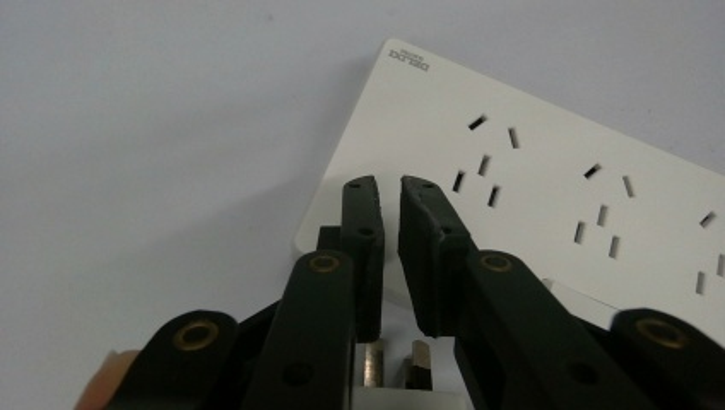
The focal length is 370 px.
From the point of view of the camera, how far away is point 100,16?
15.2 centimetres

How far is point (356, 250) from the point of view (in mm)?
77

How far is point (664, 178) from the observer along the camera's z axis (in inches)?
5.17

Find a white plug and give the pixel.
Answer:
(402,388)

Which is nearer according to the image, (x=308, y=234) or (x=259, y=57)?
(x=308, y=234)

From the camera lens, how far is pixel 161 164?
0.458ft

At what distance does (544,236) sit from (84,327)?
0.512 feet

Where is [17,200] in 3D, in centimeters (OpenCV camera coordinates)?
(-12.2, -0.2, 13.1)

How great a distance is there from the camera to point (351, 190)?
0.311ft

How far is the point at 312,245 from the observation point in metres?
0.114

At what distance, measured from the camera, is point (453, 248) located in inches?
2.99

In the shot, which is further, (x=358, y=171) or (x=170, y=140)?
(x=170, y=140)

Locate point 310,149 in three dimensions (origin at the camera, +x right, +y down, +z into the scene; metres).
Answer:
(-0.021, -0.022, 0.147)

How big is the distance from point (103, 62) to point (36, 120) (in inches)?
1.29

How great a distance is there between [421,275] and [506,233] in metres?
0.052

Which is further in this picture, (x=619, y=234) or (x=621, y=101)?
(x=621, y=101)

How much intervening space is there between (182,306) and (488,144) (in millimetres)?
120

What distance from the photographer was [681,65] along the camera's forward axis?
0.175 meters
